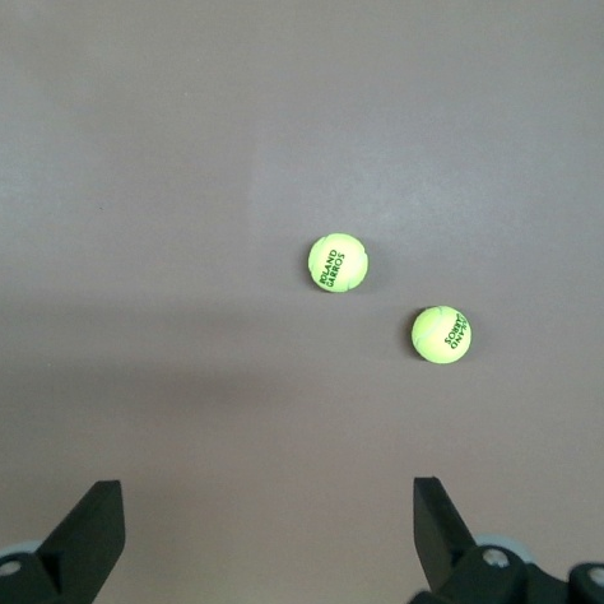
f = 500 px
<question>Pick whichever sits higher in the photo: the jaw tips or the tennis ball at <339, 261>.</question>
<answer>The tennis ball at <339, 261>.</answer>
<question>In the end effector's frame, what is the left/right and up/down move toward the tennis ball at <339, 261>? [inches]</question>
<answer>Right by 2.2 inches, up by 2.6 inches.</answer>
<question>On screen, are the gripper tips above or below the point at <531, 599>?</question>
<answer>Above.</answer>
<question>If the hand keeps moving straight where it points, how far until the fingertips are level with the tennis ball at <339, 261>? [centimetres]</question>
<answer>39.2 centimetres.</answer>
